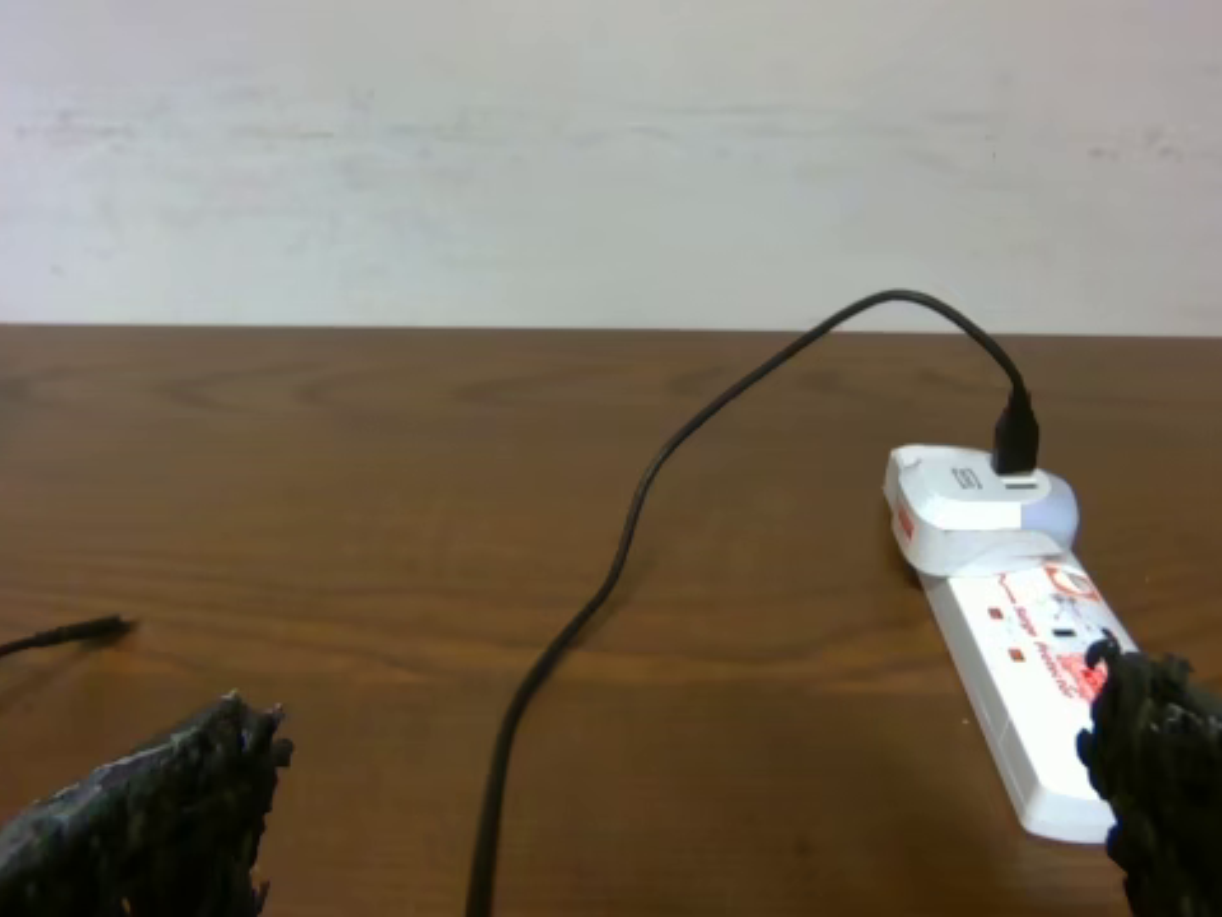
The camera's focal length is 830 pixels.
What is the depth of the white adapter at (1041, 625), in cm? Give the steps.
Actual size ≈ 6.4 cm
Edge pixels: (956, 663), (1103, 599)
Size in pixels = √((1103 - 956)² + (663 - 599)²) = 160 px
Depth = focal length × actual size / size in pixels = 830 × 6.4 / 160 = 33.2 cm
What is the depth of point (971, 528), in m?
0.325
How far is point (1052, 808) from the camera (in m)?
0.257
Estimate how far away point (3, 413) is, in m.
0.506
